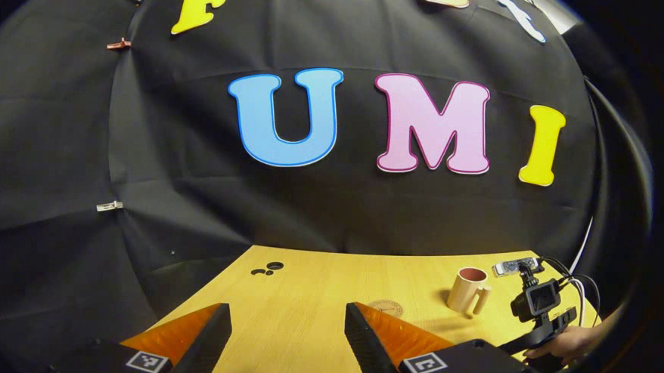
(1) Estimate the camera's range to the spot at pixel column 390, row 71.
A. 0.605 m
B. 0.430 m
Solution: A
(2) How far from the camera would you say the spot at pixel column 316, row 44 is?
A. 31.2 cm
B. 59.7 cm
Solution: B
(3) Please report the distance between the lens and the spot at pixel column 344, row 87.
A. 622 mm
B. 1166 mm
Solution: A
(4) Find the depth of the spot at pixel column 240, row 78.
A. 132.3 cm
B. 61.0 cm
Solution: B
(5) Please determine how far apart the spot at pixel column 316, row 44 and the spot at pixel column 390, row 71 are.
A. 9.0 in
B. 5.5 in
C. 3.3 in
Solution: A
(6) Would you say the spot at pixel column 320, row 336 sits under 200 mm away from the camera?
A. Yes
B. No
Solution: B
